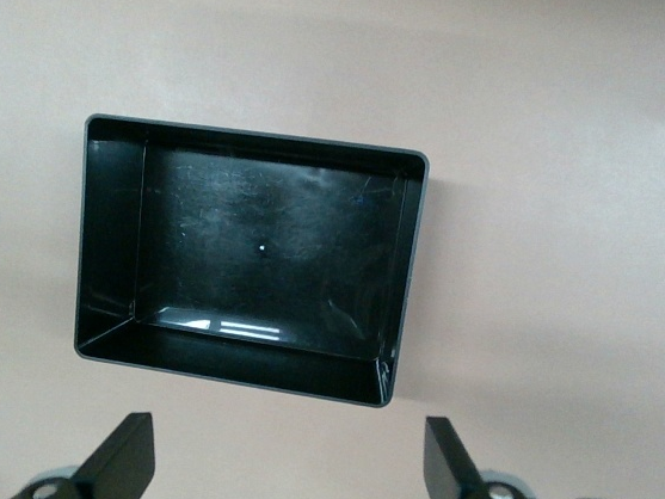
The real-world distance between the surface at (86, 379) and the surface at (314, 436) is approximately 293 millimeters.
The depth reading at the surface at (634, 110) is 486 millimeters.
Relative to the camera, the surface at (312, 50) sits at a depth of 505 millimeters.
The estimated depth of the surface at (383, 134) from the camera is 509 millimeters.
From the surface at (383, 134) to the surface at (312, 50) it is 119 millimeters.
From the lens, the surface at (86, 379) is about 565 millimeters away.
